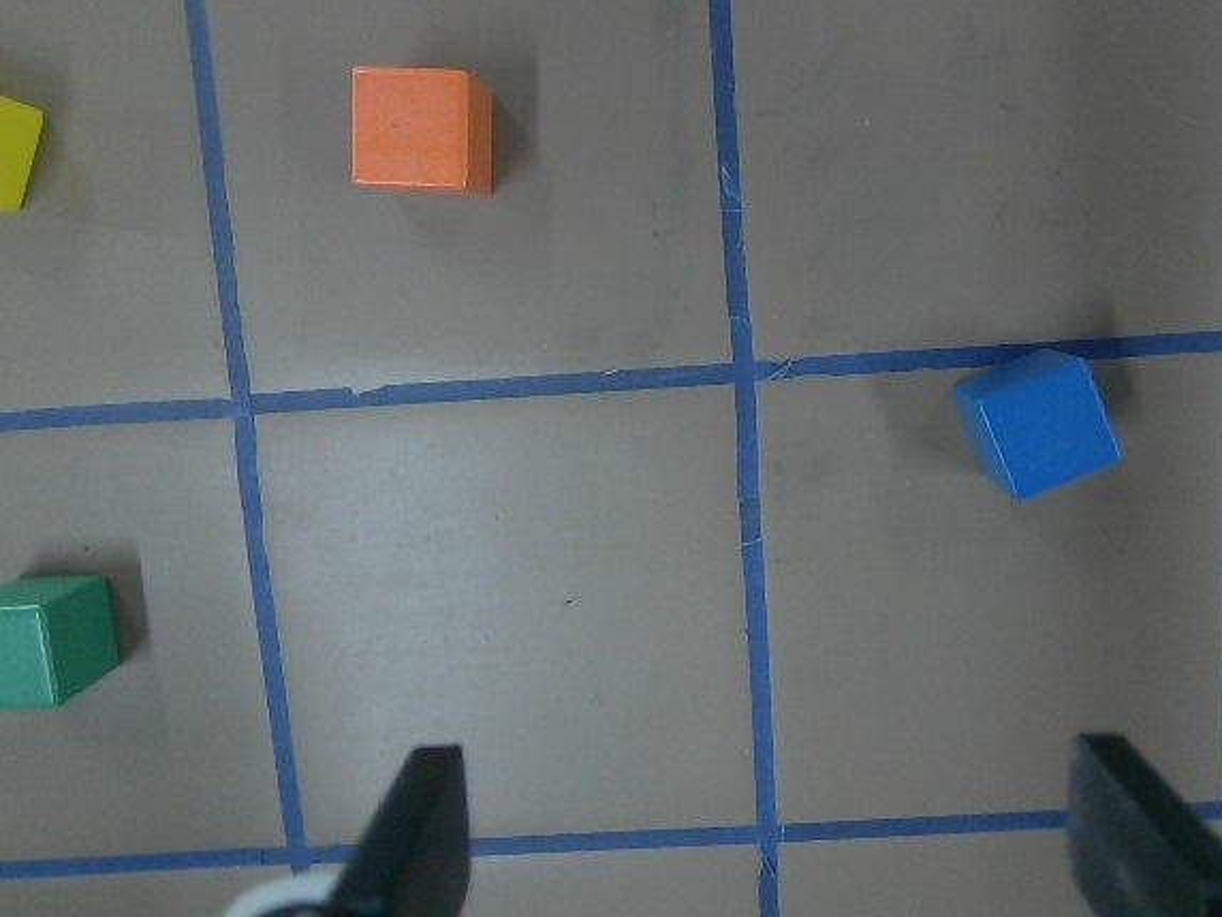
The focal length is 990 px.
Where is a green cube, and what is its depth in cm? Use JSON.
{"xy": [58, 648], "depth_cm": 45.8}
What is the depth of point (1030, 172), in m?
0.46
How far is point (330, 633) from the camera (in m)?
0.50
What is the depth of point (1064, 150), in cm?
46.0
